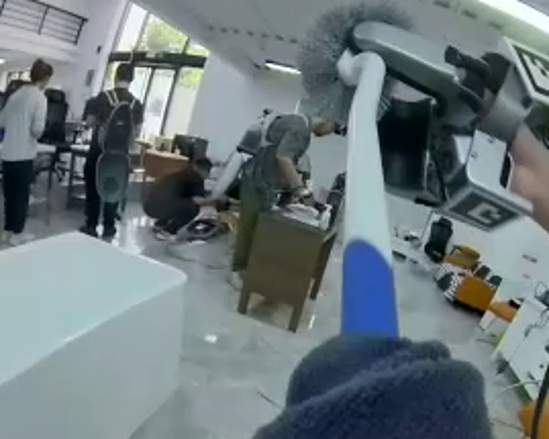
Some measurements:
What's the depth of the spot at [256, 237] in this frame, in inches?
Around 82.3 in
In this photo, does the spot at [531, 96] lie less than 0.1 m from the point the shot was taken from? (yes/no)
No
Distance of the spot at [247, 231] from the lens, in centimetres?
Around 253.4 cm
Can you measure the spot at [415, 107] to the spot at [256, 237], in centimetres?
Around 186.8 cm
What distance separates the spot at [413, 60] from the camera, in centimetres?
Around 20.0 cm
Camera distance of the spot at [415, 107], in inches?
Around 9.8 in
